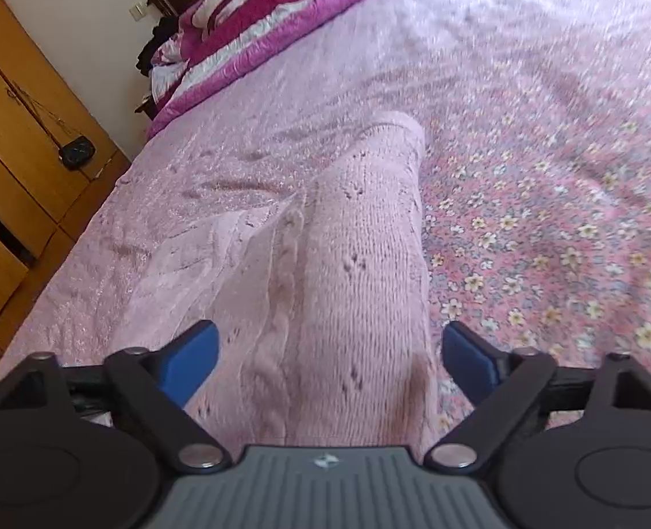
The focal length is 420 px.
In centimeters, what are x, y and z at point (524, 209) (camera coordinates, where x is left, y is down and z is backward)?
(-11.8, -3.1, -23.3)

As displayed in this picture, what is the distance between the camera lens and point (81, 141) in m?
2.259

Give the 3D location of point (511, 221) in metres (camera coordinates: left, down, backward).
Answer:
(-0.108, -0.023, -0.233)

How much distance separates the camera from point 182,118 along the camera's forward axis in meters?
1.307

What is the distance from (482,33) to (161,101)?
1806 mm

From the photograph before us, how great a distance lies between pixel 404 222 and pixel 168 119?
1405mm

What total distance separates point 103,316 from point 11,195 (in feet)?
6.515

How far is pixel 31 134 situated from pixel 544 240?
8.755 feet

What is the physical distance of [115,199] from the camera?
101.6 cm

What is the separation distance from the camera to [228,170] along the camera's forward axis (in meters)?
0.581

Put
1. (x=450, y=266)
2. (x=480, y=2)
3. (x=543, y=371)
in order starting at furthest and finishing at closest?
(x=480, y=2), (x=450, y=266), (x=543, y=371)

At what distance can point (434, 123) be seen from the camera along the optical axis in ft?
1.142

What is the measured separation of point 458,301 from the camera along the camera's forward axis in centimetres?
21.9

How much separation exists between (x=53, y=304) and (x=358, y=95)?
62.5 cm

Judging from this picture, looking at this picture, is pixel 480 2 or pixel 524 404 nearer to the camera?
pixel 524 404

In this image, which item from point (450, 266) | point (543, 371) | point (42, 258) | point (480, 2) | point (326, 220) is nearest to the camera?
point (543, 371)

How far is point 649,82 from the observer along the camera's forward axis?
227 mm

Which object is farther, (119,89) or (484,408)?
(119,89)

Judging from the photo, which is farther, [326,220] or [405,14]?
[405,14]

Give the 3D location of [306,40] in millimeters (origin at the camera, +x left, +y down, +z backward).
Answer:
(52, -597, -1035)

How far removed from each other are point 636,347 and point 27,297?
228.1 cm

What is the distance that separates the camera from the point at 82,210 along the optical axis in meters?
2.244

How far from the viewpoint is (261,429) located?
0.179 metres
